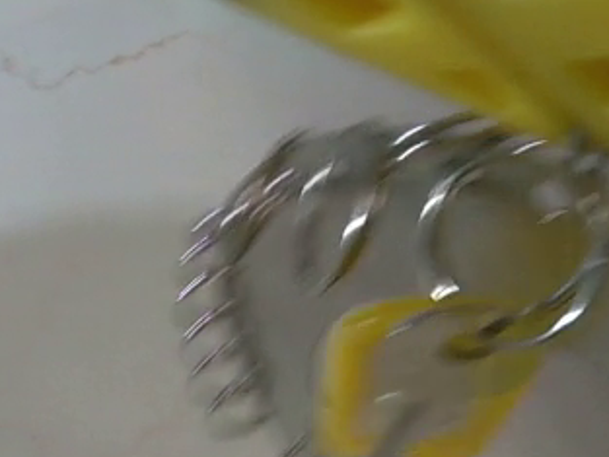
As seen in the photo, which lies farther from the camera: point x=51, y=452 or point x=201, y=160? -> point x=201, y=160
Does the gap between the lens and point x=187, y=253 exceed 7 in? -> yep
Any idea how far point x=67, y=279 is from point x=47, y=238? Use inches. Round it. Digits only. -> 1
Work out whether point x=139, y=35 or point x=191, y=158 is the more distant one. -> point x=139, y=35
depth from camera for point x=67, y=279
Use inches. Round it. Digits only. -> 12
